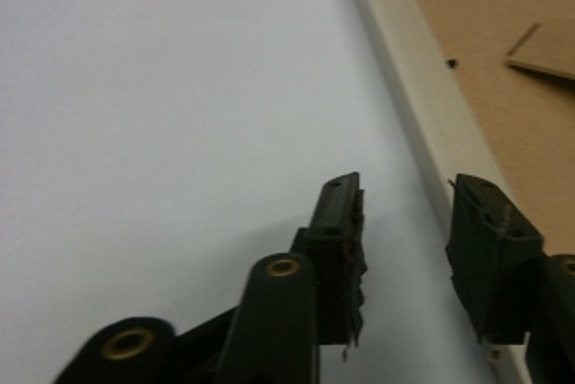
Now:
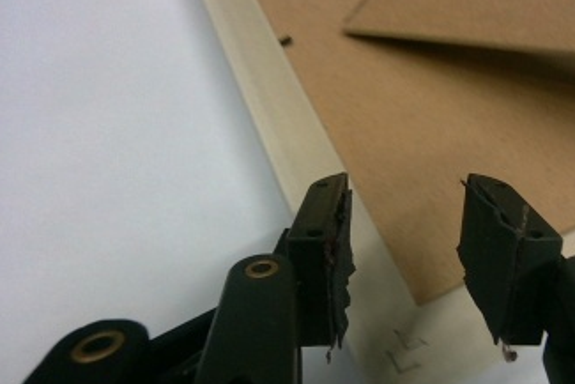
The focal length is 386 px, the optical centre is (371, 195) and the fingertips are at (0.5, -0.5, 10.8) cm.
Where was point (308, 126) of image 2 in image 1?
[473, 147]
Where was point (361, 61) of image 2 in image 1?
[526, 95]
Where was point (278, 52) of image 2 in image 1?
[446, 74]
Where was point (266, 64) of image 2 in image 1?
[434, 84]
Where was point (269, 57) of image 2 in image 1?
[438, 78]
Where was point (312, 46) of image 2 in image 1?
[476, 73]
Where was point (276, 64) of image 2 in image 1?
[444, 86]
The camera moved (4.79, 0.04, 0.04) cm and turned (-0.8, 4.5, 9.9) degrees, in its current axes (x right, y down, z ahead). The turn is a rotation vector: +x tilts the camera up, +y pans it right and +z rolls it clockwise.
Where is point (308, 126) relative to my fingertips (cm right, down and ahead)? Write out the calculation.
Match in image 1: (473, 147)
Lens distortion: small
Without the rotation = (473, 147) rotated by (0.8, -4.5, -9.9) degrees = (431, 128)
Shift in x = 431 - 308 = 123 px
Pixels from centre = 431 - 371 = 60 px
Depth = (focal length * move right - pixels from centre * move ahead) / shift = (386 * 4.79 - 60 * 0.04) / 123 = (1848.94 - 2.4) / 123 = 1846.54 / 123 = 15.0 cm
Right of the camera = (x - centre x) * depth / focal length = (308 - 371) * 15.0 / 386 = -2.4 cm
Down from the camera = (y - centre y) * depth / focal length = (126 - 195) * 15.0 / 386 = -2.7 cm
Offset = (right, down, depth) - fingertips = (-2.4, -2.7, 15.0) - (0.5, -0.5, 10.8) = (-2.9, -2.2, 4.2) cm
Would closing now pinch that exact spot? no
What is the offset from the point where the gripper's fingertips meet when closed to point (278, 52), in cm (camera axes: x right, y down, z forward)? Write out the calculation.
Match in image 1: (446, 74)
Lens distortion: small
Without the rotation = (446, 74) rotated by (0.8, -4.5, -9.9) degrees = (393, 61)
Shift in x = 393 - 278 = 115 px
Pixels from centre = 393 - 371 = 22 px
Depth = (focal length * move right - pixels from centre * move ahead) / shift = (386 * 4.79 - 22 * 0.04) / 115 = (1848.94 - 0.88) / 115 = 1848.06 / 115 = 16.1 cm
Right of the camera = (x - centre x) * depth / focal length = (278 - 371) * 16.1 / 386 = -3.9 cm
Down from the camera = (y - centre y) * depth / focal length = (52 - 195) * 16.1 / 386 = -6.0 cm
Offset = (right, down, depth) - fingertips = (-3.9, -6.0, 16.1) - (0.5, -0.5, 10.8) = (-4.4, -5.5, 5.3) cm
Would closing now pinch that exact spot? no
